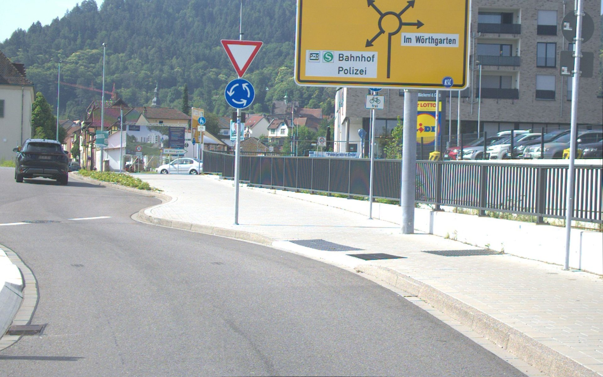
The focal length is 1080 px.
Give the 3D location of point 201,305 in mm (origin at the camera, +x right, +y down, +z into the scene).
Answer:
(-990, 1206, 10842)

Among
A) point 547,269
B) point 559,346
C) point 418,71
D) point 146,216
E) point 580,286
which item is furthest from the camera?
point 146,216

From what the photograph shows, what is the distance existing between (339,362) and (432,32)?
1220 cm

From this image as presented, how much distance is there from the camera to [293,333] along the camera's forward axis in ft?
29.8

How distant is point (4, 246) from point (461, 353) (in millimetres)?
9462

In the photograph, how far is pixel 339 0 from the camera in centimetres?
1935

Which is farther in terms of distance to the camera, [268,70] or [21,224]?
[21,224]

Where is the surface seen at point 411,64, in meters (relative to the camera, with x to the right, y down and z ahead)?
(2.00, -2.13, 19.23)

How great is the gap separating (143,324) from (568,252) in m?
6.36

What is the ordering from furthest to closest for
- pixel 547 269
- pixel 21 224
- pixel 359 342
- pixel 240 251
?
pixel 21 224 > pixel 240 251 > pixel 547 269 > pixel 359 342

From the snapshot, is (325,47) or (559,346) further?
(325,47)

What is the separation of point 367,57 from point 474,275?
25.2ft

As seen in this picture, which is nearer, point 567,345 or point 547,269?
point 567,345

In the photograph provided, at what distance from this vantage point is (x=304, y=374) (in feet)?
24.7

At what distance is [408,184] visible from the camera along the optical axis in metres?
22.6

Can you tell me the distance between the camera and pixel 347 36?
63.4ft

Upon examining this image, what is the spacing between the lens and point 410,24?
19.3 m

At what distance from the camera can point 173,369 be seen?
303 inches

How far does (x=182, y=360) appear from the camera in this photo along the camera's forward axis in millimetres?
7979

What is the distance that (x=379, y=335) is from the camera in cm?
912

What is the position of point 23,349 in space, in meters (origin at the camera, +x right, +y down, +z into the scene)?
(-2.17, 1.28, 8.43)

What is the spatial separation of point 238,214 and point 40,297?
12841mm

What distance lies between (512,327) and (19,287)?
5475 mm
